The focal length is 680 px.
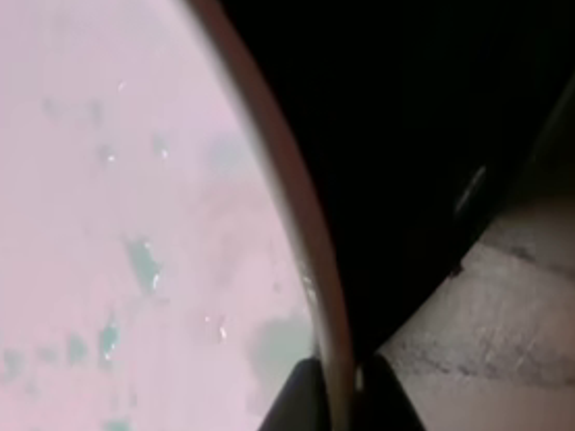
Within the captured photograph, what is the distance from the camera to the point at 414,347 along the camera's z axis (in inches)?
4.69

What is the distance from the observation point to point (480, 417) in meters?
0.120

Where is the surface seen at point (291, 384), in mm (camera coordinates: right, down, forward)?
(1, 21, 88)

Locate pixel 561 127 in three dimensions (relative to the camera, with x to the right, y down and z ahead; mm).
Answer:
(38, -12, 91)

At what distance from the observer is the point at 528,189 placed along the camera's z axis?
9.7cm

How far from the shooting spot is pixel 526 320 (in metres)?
0.107

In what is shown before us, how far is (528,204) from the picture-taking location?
9.8cm

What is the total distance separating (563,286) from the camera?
0.335ft

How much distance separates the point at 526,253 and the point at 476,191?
0.013 m

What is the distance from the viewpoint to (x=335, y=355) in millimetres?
92

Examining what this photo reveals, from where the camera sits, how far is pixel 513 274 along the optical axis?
0.105 meters

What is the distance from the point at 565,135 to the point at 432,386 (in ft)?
0.173

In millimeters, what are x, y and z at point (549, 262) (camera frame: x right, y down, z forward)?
(40, 7, 101)

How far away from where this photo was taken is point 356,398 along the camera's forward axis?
8.2cm
